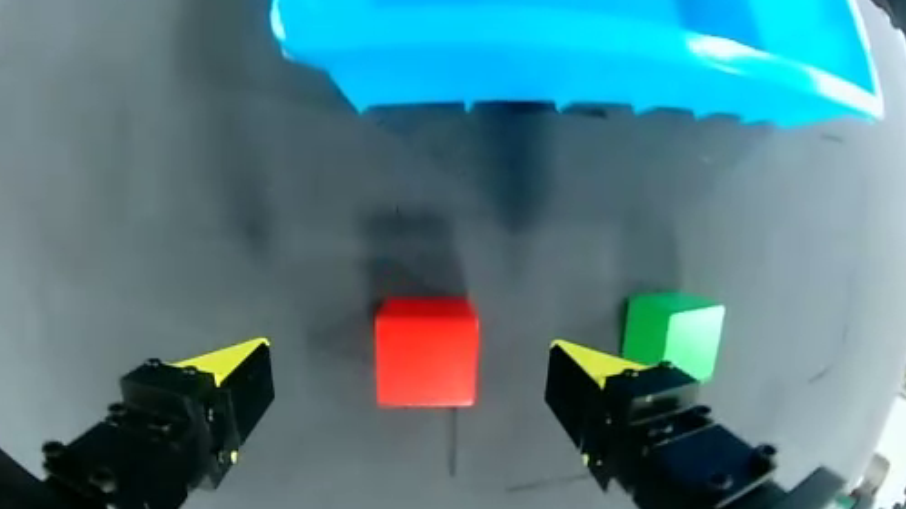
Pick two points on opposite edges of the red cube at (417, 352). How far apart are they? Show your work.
True size ≈ 3.0 cm
Edges: (375, 352), (479, 352)
Size in pixels = 479 - 375 = 104 px
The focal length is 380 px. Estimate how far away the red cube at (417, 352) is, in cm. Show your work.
Distance = focal length · true size / size in pixels = 380 · 3.0 / 104 = 11.0 cm
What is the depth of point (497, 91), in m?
0.11
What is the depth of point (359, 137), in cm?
13.3
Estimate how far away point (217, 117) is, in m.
0.14
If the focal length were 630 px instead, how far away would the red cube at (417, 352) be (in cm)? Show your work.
Distance = focal length · true size / size in pixels = 630 · 3.0 / 104 = 18.2 cm
